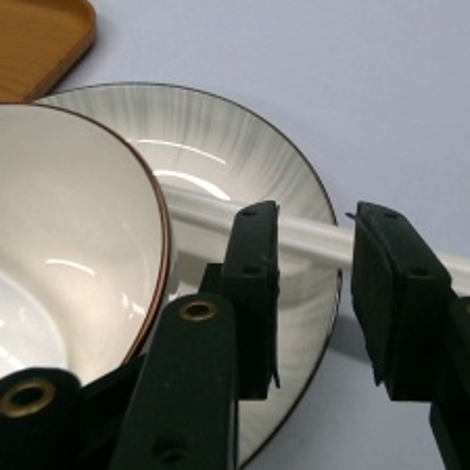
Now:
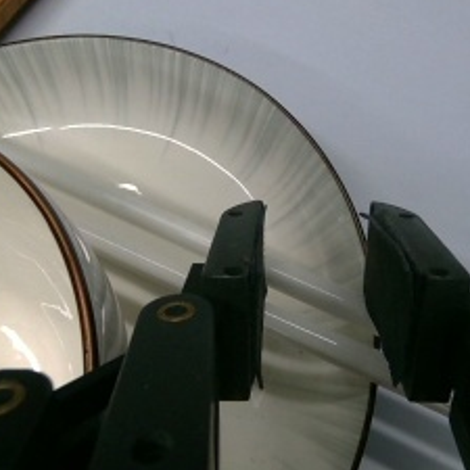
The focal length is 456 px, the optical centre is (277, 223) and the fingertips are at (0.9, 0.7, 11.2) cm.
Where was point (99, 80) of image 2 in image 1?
[126, 113]
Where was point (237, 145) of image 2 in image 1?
[229, 151]
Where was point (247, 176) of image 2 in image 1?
[238, 172]
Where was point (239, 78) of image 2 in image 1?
[231, 104]
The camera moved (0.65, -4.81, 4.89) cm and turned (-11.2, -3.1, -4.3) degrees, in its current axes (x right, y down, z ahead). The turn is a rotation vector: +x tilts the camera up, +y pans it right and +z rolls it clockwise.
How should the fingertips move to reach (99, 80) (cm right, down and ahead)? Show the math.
Match in image 1: (126, 113)
Lens distortion: small
Corrected for the turn = (126, 113) rotated by (11.2, 3.1, 4.3) degrees = (156, 4)
Parallax in y = 4 - 80 = -76 px
Pixels from centre = 4 - 223 = -219 px
Depth = (focal length · move down - pixels from centre · move ahead) / parallax = (456 · (-4.81) - (-219) · 4.89) / (-76) = (-2193.36 - (-1070.91)) / (-76) = -1122.45 / (-76) = 14.8 cm
Right of the camera = (x - centre x) · depth / focal length = (99 - 277) · 14.8 / 456 = -5.8 cm
Down from the camera = (y - centre y) · depth / focal length = (80 - 223) · 14.8 / 456 = -4.6 cm
From the fingertips = (right, down, depth) - fingertips = (-5.8, -4.6, 14.8) - (0.9, 0.7, 11.2) = (-6.7, -5.3, 3.6) cm
Between the fingers? no
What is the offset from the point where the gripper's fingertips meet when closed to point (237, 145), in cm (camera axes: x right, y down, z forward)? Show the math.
Match in image 1: (229, 151)
Lens distortion: small
Corrected for the turn = (229, 151) rotated by (11.2, 3.1, 4.3) degrees = (261, 53)
Parallax in y = 53 - 145 = -92 px
Pixels from centre = 53 - 223 = -170 px
Depth = (focal length · move down - pixels from centre · move ahead) / parallax = (456 · (-4.81) - (-170) · 4.89) / (-92) = (-2193.36 - (-831.3)) / (-92) = -1362.06 / (-92) = 14.8 cm
Right of the camera = (x - centre x) · depth / focal length = (237 - 277) · 14.8 / 456 = -1.3 cm
Down from the camera = (y - centre y) · depth / focal length = (145 - 223) · 14.8 / 456 = -2.5 cm
From the fingertips = (right, down, depth) - fingertips = (-1.3, -2.5, 14.8) - (0.9, 0.7, 11.2) = (-2.2, -3.2, 3.6) cm
Between the fingers? no
